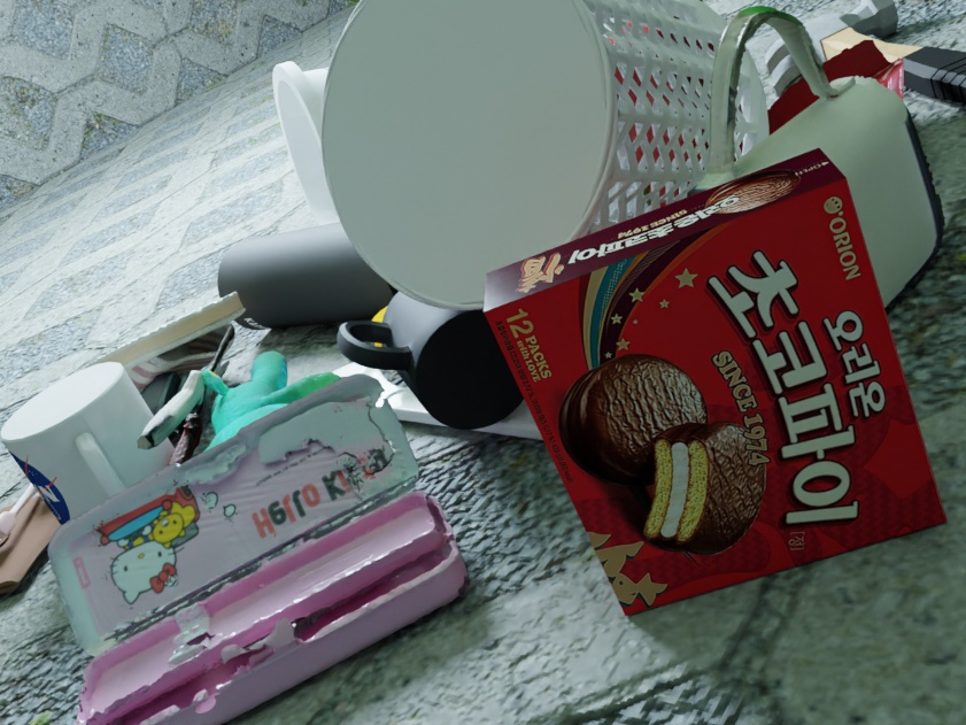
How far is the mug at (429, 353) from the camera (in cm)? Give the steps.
Edges: (351, 321), (498, 422)
Real span ≈ 10.4 cm
Span in pixels = √((498 - 351)² + (422 - 321)²) = 178 px
Focal length ≈ 1050 px
Depth = focal length · real span / span in pixels = 1050 · 10.4 / 178 = 61.3 cm
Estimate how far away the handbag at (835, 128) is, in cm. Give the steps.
Edges: (711, 84), (942, 229)
Real span ≈ 14.2 cm
Span in pixels = √((942 - 711)² + (229 - 84)²) = 273 px
Depth = focal length · real span / span in pixels = 1050 · 14.2 / 273 = 54.6 cm
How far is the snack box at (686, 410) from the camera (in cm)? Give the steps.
Edges: (653, 210), (774, 573)
Real span ≈ 15.0 cm
Span in pixels = √((774 - 653)² + (573 - 210)²) = 383 px
Depth = focal length · real span / span in pixels = 1050 · 15.0 / 383 = 41.1 cm
